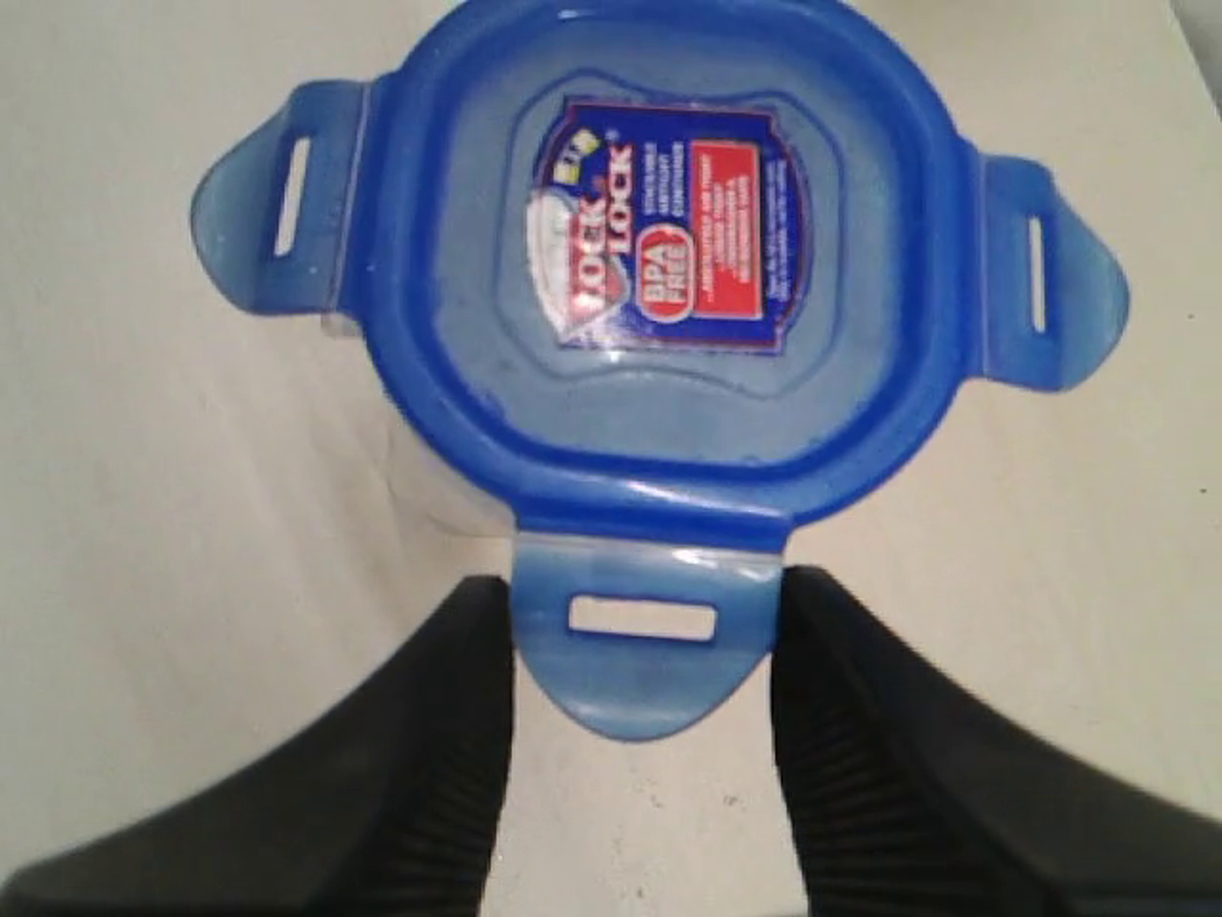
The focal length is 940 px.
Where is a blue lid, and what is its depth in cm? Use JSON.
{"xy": [676, 262], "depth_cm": 12.3}
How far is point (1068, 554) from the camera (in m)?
0.34
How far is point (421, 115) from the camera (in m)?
0.12
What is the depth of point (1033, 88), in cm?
36.2
